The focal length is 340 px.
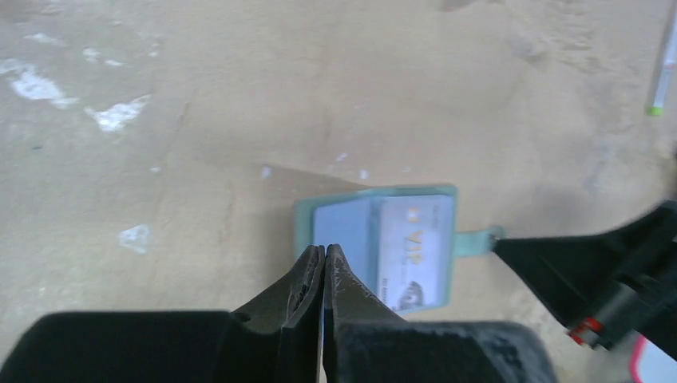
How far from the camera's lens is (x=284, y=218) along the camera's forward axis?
232 mm

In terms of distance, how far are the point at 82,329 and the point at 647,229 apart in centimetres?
26.2

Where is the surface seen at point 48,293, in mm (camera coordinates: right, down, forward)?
(-161, 54, 185)

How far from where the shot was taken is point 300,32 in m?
0.220

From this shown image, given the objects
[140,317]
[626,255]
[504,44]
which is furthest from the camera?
[504,44]

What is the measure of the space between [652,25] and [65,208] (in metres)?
0.548

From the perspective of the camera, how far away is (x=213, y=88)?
20.4 cm

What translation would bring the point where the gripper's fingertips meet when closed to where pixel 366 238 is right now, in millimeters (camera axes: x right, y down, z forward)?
(24, 7, 97)

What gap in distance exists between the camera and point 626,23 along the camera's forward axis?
0.348 m

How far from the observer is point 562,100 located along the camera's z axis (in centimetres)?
32.5

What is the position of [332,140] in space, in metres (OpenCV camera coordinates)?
(-0.008, -0.037, 0.238)

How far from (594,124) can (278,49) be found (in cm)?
32.7

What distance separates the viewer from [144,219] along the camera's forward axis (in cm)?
19.9

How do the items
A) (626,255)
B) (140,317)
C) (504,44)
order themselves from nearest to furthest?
(140,317) → (626,255) → (504,44)

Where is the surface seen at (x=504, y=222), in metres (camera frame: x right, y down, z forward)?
(0.148, 0.025, 0.315)

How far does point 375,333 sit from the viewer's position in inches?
1.24

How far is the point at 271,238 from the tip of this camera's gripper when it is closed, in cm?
9.2

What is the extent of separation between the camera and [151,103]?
0.193 meters

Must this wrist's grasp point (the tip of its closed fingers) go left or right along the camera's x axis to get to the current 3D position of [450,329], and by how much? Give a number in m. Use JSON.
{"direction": "right", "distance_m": 0.018}

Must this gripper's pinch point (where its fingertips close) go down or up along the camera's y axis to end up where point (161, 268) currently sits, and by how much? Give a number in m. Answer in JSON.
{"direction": "down", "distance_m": 0.019}

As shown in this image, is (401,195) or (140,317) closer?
(140,317)

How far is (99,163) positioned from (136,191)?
0.91 inches

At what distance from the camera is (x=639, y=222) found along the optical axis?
0.199 metres

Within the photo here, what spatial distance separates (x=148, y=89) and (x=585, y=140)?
1.273 ft

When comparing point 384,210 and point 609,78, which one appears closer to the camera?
point 384,210

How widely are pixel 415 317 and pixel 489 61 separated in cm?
22.4

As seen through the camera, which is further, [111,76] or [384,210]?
[384,210]
